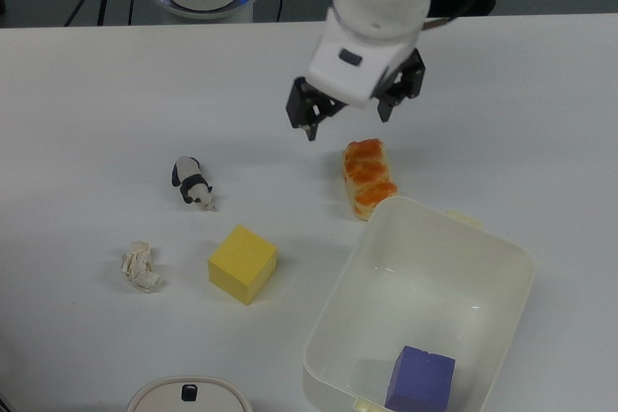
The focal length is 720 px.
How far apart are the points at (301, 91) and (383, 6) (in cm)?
16.9
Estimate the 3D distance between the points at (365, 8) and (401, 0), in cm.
3.6
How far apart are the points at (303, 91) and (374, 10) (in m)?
0.154
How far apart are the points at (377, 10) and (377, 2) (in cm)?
1.4
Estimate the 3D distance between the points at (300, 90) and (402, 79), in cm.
13.5
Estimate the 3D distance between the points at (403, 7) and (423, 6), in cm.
3.3
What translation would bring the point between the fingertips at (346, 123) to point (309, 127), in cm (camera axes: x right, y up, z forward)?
-4.7, -1.2, -3.2
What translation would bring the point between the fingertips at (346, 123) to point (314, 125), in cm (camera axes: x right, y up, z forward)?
-4.2, -1.2, -4.3
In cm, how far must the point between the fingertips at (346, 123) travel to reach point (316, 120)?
6.8
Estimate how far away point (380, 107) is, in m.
0.863
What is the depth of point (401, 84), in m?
0.825
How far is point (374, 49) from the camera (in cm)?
65.5
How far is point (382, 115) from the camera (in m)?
0.867
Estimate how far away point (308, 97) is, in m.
0.761
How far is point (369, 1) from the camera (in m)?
0.609
